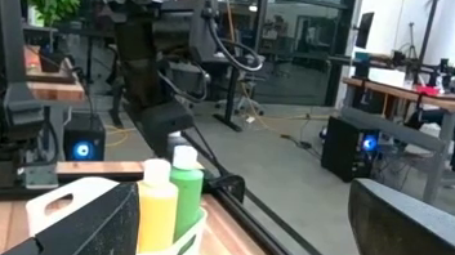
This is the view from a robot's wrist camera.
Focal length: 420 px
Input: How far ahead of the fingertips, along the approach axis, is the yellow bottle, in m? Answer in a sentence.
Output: That'd be 0.292 metres.
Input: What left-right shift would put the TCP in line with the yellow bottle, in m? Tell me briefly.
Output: About 0.071 metres to the left, I think.
